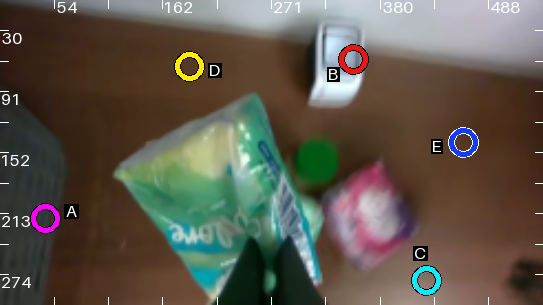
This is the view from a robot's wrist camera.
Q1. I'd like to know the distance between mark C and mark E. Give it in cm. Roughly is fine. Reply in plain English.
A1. The segment joining mark C and mark E has a length of 31 cm.

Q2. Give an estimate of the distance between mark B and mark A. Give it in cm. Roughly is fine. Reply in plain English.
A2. The real-world distance between mark B and mark A is approximately 52 cm.

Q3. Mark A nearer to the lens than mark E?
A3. yes

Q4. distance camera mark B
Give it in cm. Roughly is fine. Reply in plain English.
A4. The scene depth at mark B is 49 cm.

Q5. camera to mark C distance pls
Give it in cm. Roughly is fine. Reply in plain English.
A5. The distance from the camera to mark C is 50 cm.

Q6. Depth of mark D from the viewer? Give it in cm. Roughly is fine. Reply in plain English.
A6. The photo places mark D at a depth of 49 cm.

